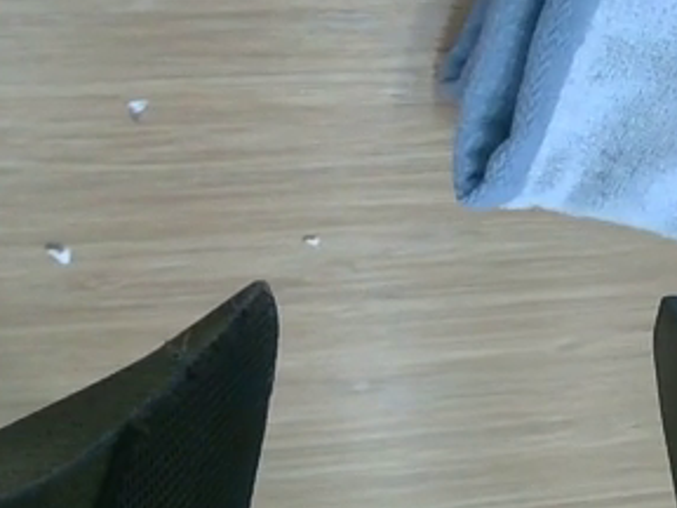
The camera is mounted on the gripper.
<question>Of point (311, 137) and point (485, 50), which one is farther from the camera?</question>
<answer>point (311, 137)</answer>
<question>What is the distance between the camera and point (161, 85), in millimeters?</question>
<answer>229</answer>
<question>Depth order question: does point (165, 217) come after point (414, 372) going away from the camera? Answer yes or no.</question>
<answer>no</answer>
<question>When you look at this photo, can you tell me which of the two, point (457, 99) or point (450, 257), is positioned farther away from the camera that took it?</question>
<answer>point (450, 257)</answer>
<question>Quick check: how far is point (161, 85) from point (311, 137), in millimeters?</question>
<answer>39</answer>
